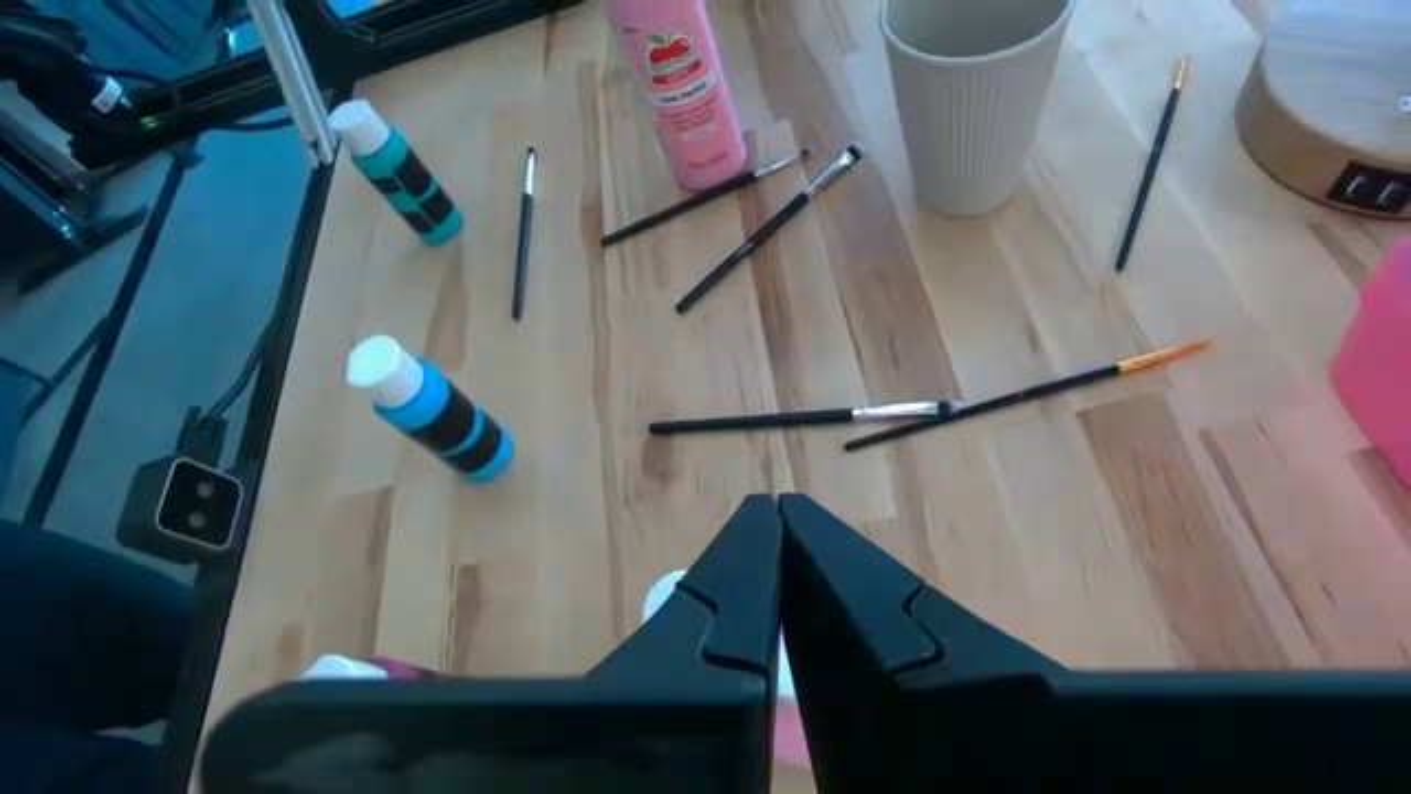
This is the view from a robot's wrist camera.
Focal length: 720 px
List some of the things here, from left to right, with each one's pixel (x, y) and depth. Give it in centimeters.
- black power outlet box: [177, 508], 37.4 cm
- blue paint bottle: [378, 148], 43.1 cm
- blue paint bottle: [411, 393], 32.3 cm
- pink bottle: [671, 45], 36.7 cm
- white ribbed cup: [971, 78], 30.5 cm
- round wooden base: [1323, 106], 33.2 cm

